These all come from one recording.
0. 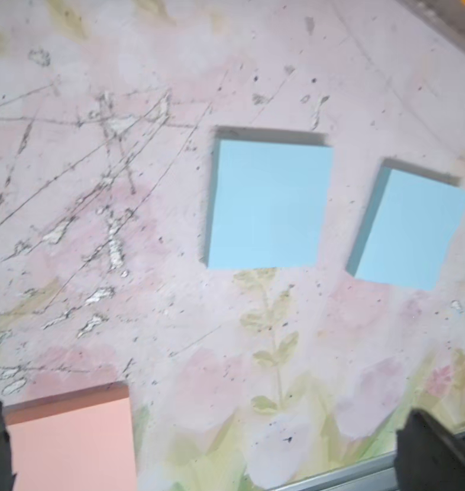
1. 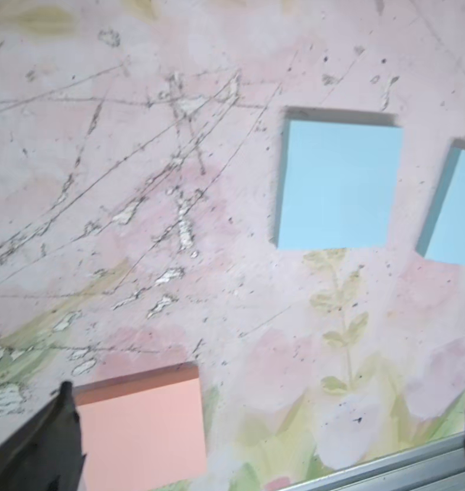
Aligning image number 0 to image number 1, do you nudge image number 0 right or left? right
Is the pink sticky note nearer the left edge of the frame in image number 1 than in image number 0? no
